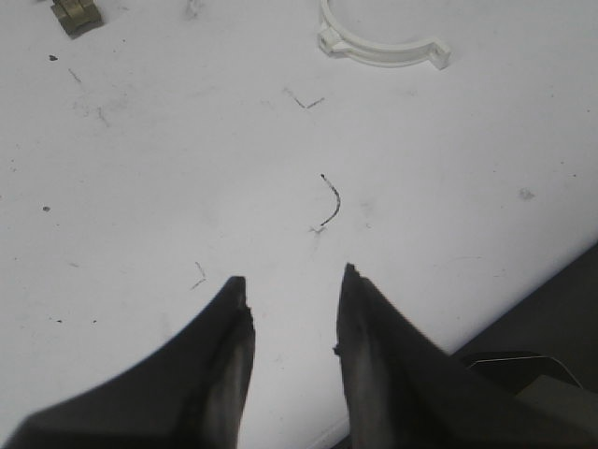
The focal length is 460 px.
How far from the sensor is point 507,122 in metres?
0.36

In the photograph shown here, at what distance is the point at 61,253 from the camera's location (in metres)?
0.33

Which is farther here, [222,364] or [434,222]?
[434,222]

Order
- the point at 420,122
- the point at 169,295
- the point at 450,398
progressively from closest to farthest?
the point at 450,398, the point at 169,295, the point at 420,122

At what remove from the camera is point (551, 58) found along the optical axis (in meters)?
0.38

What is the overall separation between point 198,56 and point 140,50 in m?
0.05

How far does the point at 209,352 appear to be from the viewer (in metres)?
0.08

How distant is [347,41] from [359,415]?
333 mm

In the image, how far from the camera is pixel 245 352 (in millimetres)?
109

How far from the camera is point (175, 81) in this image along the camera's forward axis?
1.267 ft

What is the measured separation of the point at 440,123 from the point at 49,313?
0.31m

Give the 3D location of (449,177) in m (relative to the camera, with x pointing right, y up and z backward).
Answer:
(0.112, 0.020, -0.342)

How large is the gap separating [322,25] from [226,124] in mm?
120

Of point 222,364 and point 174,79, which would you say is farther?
point 174,79

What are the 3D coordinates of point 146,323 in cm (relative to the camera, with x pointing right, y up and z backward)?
(-10.1, -7.9, -30.4)

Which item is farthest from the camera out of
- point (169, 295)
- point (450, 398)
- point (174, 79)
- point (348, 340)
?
point (174, 79)

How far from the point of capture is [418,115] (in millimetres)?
365

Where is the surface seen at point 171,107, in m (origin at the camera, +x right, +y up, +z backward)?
(-0.105, 0.079, -0.375)

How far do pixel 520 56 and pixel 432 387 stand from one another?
0.39 m

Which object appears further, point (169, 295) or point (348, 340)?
point (169, 295)

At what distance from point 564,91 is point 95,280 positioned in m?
0.38

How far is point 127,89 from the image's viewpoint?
38.4cm

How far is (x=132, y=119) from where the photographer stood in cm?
37.2
